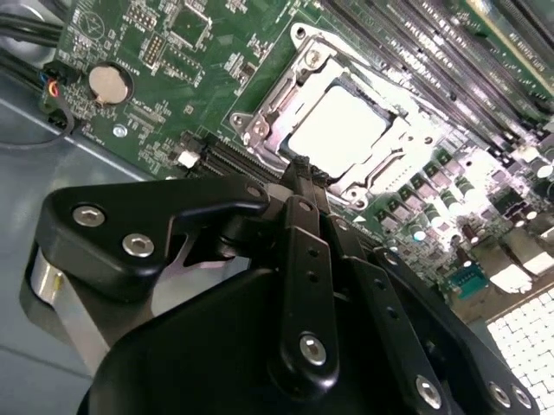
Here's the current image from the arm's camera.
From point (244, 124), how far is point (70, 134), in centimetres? 9.9
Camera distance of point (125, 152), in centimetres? 20.7
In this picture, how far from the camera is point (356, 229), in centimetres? 23.4
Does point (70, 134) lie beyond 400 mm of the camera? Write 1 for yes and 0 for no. 0
